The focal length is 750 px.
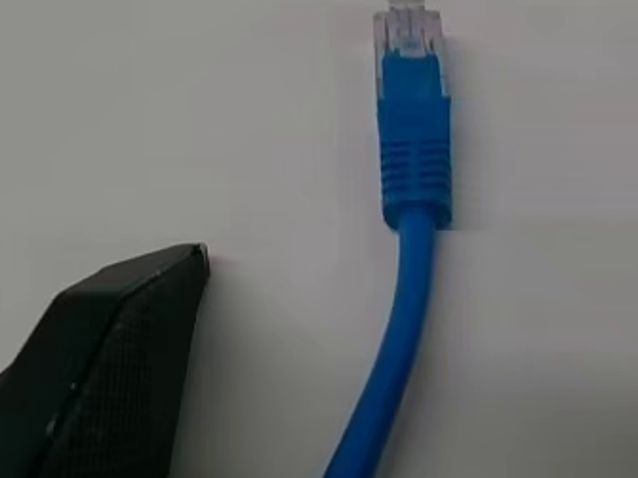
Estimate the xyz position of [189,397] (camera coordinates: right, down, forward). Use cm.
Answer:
(-1.7, 2.0, 10.0)

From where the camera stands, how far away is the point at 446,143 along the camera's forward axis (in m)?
0.110

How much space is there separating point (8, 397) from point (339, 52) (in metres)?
0.086

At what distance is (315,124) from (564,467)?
0.064m

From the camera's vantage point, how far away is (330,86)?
127mm

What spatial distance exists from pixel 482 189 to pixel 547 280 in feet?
0.058

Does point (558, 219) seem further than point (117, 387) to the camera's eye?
Yes

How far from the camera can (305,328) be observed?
4.07 inches

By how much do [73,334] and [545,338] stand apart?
0.200 ft

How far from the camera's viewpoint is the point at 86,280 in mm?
82

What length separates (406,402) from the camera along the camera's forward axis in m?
0.097

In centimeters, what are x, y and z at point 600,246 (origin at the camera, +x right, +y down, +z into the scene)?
(4.1, 0.1, 10.7)

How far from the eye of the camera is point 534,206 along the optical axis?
0.366ft

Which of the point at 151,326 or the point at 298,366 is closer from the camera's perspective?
the point at 151,326

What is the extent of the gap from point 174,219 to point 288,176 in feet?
0.061

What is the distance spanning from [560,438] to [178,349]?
0.160ft

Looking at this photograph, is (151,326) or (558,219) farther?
(558,219)

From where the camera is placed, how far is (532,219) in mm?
110

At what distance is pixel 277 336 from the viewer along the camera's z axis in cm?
10.3

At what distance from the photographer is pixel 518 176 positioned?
115mm

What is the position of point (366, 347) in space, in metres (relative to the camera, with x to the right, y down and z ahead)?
(0.007, 0.015, 0.102)
